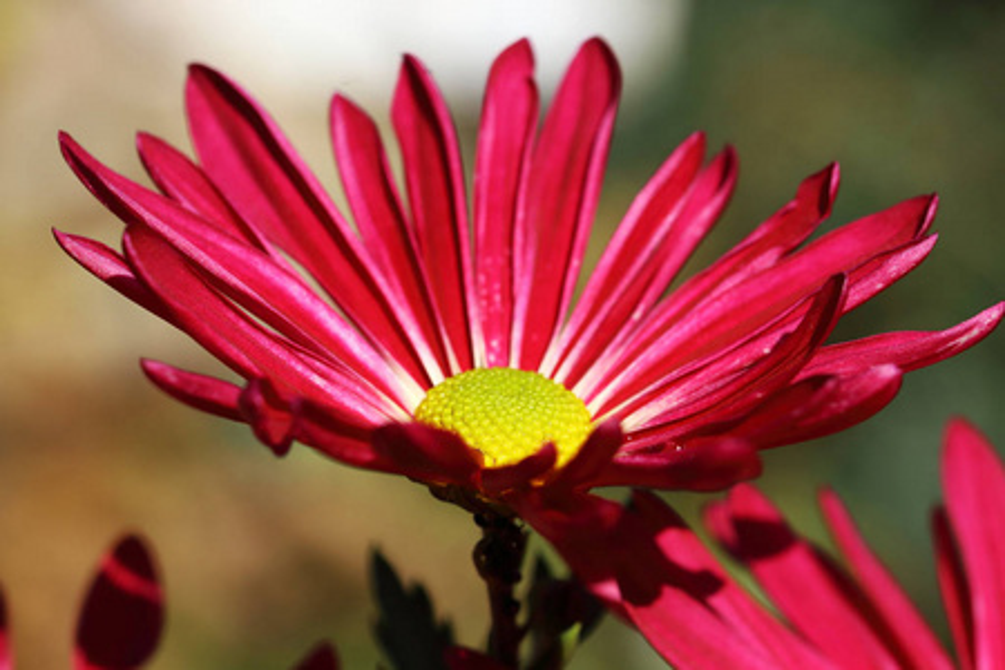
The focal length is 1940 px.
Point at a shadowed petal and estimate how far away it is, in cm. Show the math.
Pixel: (563, 197)
Edge pixels: (525, 369), (597, 39)
Span in pixels = sqrt((597 - 525)^2 + (369 - 39)^2) = 338 px
Physical span: about 2.6 cm
Depth = focal length * physical span / span in pixels = 1940 * 2.6 / 338 = 14.9 cm
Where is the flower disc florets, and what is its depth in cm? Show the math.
Pixel: (508, 414)
Edge pixels: (423, 400), (590, 427)
Span in pixels = sqrt((590 - 423)^2 + (427 - 400)^2) = 169 px
Physical span: about 1.2 cm
Depth = focal length * physical span / span in pixels = 1940 * 1.2 / 169 = 13.8 cm
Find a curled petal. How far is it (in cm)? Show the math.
Pixel: (436, 202)
Edge pixels: (412, 56), (465, 369)
Span in pixels = sqrt((465 - 412)^2 + (369 - 56)^2) = 317 px
Physical span: about 2.4 cm
Depth = focal length * physical span / span in pixels = 1940 * 2.4 / 317 = 14.7 cm
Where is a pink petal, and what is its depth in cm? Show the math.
Pixel: (776, 291)
Edge pixels: (613, 385), (932, 199)
Span in pixels = sqrt((932 - 613)^2 + (385 - 199)^2) = 369 px
Physical span: about 2.6 cm
Depth = focal length * physical span / span in pixels = 1940 * 2.6 / 369 = 13.7 cm
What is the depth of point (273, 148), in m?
0.140
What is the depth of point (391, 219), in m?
0.147
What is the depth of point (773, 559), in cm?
14.9
